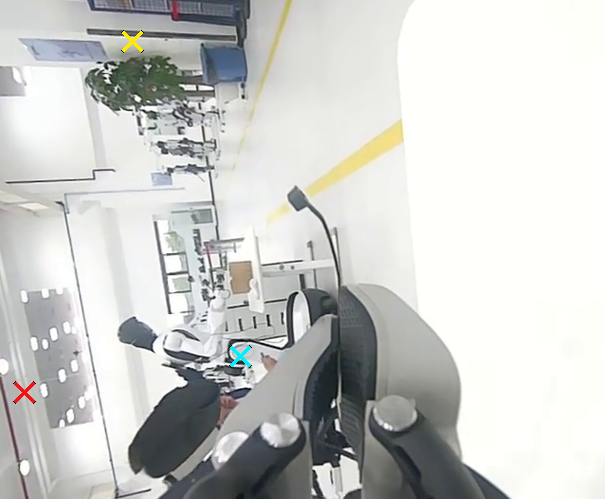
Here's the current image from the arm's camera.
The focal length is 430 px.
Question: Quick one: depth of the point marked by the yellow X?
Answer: It's about 498 centimeters away.

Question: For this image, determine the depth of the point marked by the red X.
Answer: I'd estimate 593 centimeters.

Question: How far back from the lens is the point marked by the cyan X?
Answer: Estimated at 305 centimeters.

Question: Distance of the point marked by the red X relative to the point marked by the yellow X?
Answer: roughly 472 centimeters

